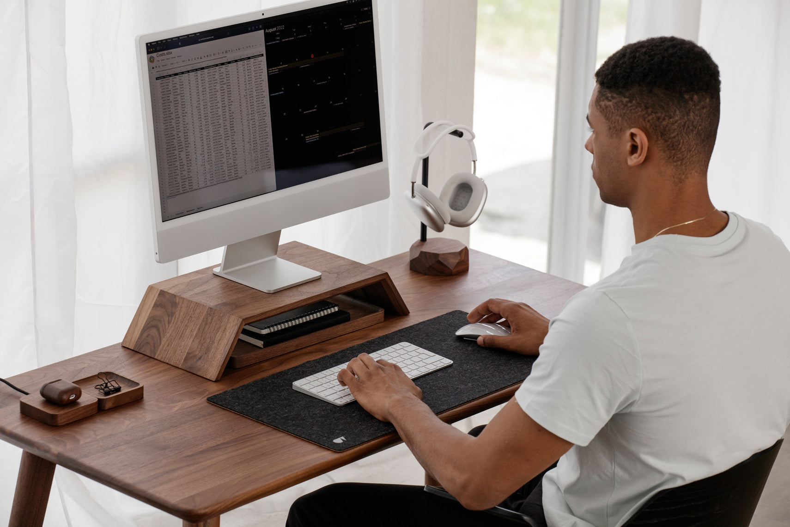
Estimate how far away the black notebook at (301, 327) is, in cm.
343.9
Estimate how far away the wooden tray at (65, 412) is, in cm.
318.4
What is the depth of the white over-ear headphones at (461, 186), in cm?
375.7
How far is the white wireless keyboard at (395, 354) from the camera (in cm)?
332.4
